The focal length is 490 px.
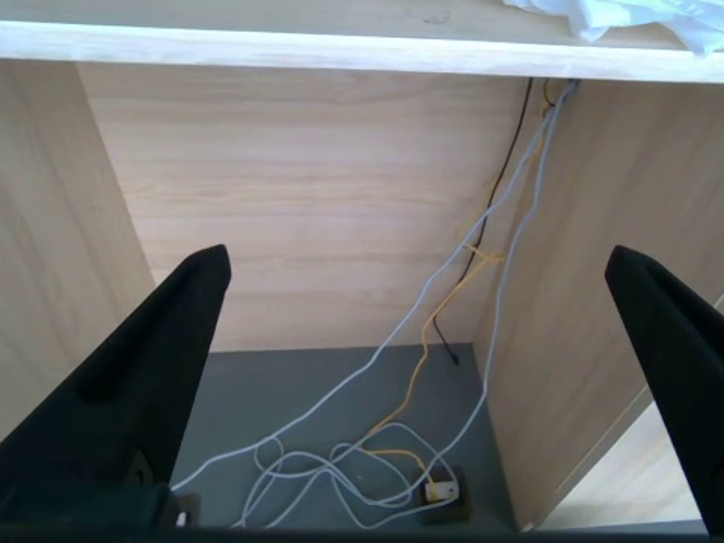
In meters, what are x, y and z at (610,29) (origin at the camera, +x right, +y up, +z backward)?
(0.133, 0.129, -0.275)

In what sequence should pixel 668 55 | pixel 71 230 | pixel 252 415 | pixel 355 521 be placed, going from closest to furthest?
pixel 668 55 → pixel 71 230 → pixel 355 521 → pixel 252 415

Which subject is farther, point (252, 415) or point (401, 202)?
point (252, 415)

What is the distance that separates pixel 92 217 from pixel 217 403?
53.4 cm

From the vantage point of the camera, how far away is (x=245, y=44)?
10.49 inches

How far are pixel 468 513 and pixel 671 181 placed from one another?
0.773m

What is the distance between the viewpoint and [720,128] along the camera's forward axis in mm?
510

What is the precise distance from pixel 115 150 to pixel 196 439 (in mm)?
621

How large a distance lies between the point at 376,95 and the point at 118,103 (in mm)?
397

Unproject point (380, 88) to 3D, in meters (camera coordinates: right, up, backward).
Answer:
(0.030, 0.287, -0.826)

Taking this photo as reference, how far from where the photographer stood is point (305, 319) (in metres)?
1.207

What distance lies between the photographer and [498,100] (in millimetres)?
846

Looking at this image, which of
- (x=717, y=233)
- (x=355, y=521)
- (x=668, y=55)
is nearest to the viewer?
(x=668, y=55)

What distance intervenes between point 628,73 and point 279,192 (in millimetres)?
733

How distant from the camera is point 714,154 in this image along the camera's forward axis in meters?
0.517

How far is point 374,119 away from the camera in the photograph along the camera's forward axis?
86.4 centimetres

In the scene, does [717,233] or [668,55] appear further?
[717,233]

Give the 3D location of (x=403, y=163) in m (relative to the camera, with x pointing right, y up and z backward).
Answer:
(0.074, 0.188, -0.928)

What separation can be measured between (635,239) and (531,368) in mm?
383

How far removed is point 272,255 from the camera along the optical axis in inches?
41.73

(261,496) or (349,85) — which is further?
(261,496)

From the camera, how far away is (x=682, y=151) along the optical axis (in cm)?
56.0

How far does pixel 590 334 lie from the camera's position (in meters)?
0.751
